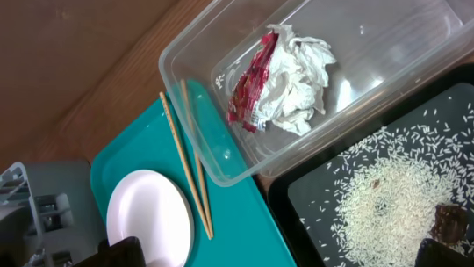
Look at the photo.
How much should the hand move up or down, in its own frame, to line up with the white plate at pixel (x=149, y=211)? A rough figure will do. The gripper's vertical error to the white plate at pixel (x=149, y=211), expressed in its own frame, is 9 inches down.
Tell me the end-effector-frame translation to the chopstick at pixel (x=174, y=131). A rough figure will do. The TCP reaches the chopstick at pixel (x=174, y=131) after a tool-frame translation of 6 inches left, 3 inches down and 13 inches forward.
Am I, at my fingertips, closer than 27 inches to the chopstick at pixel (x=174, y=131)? yes
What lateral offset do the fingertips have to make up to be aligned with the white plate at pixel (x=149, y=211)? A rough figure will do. The sideways correction needed to align the end effector with the white plate at pixel (x=149, y=211) is 9 inches left.
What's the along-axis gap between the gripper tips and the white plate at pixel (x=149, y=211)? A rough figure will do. Depth-wise, along the approach, the white plate at pixel (x=149, y=211) lies in front of the fingers by 12 inches.
